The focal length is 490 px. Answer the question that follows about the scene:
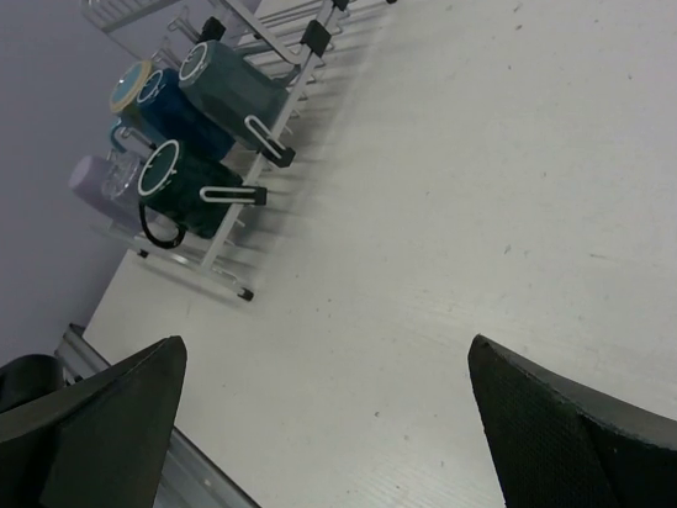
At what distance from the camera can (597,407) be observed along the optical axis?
0.086 metres

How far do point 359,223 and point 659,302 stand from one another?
0.263 meters

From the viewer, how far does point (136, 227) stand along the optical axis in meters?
0.658

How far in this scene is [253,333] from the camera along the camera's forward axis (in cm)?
51.0

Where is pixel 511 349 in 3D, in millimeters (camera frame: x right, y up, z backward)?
(116, -64, -325)

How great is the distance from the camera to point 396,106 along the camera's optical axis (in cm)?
52.0

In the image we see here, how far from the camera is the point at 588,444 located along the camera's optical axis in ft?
0.267

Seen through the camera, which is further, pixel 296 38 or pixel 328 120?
pixel 296 38

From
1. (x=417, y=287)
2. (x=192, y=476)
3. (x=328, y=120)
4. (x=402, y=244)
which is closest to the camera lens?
(x=417, y=287)

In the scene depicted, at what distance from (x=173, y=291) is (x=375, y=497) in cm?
41.3

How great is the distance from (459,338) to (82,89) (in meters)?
0.703

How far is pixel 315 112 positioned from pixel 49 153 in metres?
0.431

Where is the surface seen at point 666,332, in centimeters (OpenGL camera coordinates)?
(19.1, -4.6, -28.1)

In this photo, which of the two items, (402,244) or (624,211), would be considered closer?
(624,211)

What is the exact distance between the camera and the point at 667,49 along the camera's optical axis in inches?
14.00

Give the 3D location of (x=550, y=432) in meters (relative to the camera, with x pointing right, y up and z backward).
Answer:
(0.042, -0.035, -0.095)

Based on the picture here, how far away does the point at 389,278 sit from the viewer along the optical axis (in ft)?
1.403

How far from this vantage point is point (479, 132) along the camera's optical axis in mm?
434

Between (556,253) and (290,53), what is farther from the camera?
(290,53)

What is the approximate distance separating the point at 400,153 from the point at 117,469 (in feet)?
1.405

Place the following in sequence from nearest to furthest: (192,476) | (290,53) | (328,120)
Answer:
1. (192,476)
2. (290,53)
3. (328,120)

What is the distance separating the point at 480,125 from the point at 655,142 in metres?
0.142

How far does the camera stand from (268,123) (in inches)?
21.54
